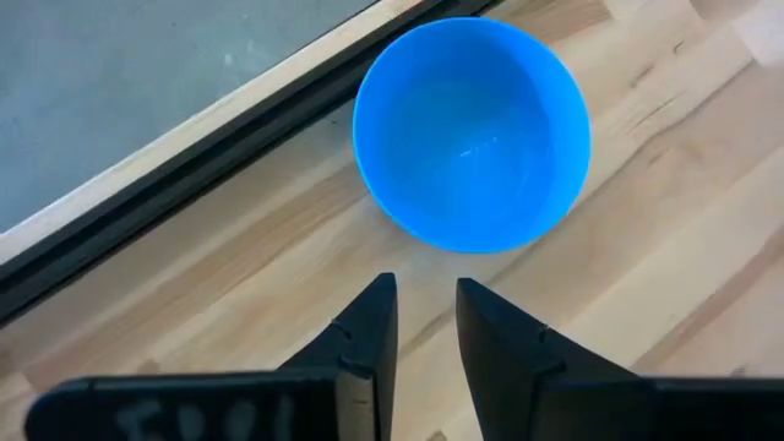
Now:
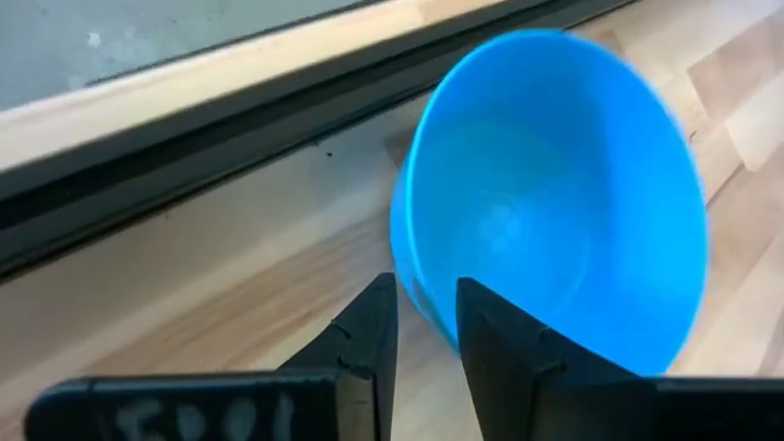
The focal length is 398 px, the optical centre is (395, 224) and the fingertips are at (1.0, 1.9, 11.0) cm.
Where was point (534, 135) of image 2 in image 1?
[474, 84]
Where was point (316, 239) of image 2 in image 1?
[321, 179]
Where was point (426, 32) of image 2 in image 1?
[389, 25]
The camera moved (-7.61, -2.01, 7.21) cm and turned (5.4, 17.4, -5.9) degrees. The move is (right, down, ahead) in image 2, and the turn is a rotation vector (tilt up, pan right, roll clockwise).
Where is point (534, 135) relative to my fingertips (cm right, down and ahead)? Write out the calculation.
Same point in image 1: (474, 84)
Lens distortion: small
Corrected for the turn = (474, 84) rotated by (-5.4, -17.4, 5.9) degrees = (363, 129)
Disparity in x = 363 - 534 = -171 px
Pixels from centre = 363 - 395 = -32 px
Depth = (focal length · move right - pixels from centre · move ahead) / disparity = (398 · (-7.61) - (-32) · 7.21) / (-171) = (-3028.78 - (-230.72)) / (-171) = -2798.06 / (-171) = 16.4 cm
Right of the camera = (x - centre x) · depth / focal length = (534 - 395) · 16.4 / 398 = 5.7 cm
Down from the camera = (y - centre y) · depth / focal length = (135 - 224) · 16.4 / 398 = -3.7 cm
From the fingertips = (right, down, depth) - fingertips = (5.7, -3.7, 16.4) - (1.0, 1.9, 11.0) = (4.7, -5.6, 5.4) cm
Between the fingers? no
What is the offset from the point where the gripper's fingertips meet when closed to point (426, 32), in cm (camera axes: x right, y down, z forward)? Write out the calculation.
Same point in image 1: (389, 25)
Lens distortion: small
Corrected for the turn = (389, 25) rotated by (-5.4, -17.4, 5.9) degrees = (286, 57)
Disparity in x = 286 - 426 = -140 px
Pixels from centre = 286 - 395 = -109 px
Depth = (focal length · move right - pixels from centre · move ahead) / disparity = (398 · (-7.61) - (-109) · 7.21) / (-140) = (-3028.78 - (-785.89)) / (-140) = -2242.89 / (-140) = 16.0 cm
Right of the camera = (x - centre x) · depth / focal length = (426 - 395) · 16.0 / 398 = 1.2 cm
Down from the camera = (y - centre y) · depth / focal length = (32 - 224) · 16.0 / 398 = -7.7 cm
From the fingertips = (right, down, depth) - fingertips = (1.2, -7.7, 16.0) - (1.0, 1.9, 11.0) = (0.2, -9.6, 5.0) cm
Between the fingers? no
